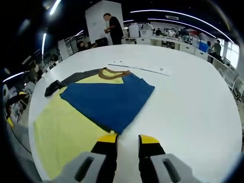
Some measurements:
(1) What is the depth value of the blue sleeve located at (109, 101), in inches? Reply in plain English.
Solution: By my estimate, the blue sleeve located at (109, 101) is 7.4 inches from the camera.
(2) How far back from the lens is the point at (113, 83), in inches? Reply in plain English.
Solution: The camera sees the point at (113, 83) at a depth of 9.6 inches.
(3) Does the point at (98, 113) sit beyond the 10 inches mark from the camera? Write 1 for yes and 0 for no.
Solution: 0
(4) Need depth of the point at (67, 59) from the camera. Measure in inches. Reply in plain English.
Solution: The point at (67, 59) lies at roughly 41.8 inches from the camera.
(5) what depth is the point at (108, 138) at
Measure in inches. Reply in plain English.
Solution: The estimated depth of the point at (108, 138) from the camera is 3.4 inches.
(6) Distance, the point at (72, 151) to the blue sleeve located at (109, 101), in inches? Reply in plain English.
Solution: A string stretched from the point at (72, 151) to the blue sleeve located at (109, 101) would measure 5.6 inches.
